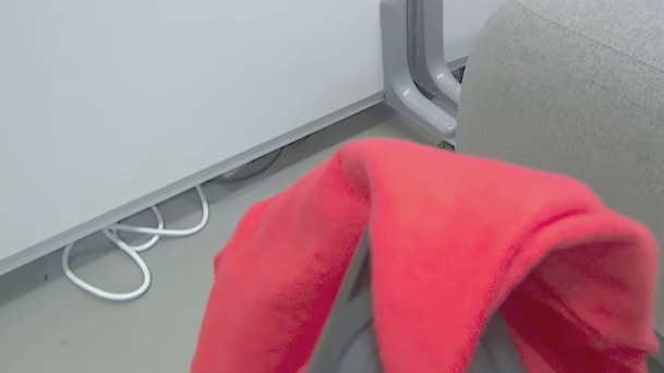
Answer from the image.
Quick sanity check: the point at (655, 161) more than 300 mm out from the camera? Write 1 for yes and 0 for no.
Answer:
1
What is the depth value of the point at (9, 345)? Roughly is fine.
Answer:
About 690 mm.
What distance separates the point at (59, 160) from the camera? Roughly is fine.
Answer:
About 660 mm.
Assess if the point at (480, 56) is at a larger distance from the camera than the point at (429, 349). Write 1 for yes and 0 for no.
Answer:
1
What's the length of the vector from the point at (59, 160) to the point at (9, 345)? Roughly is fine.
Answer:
About 229 mm.
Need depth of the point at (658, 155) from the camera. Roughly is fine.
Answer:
About 382 mm.
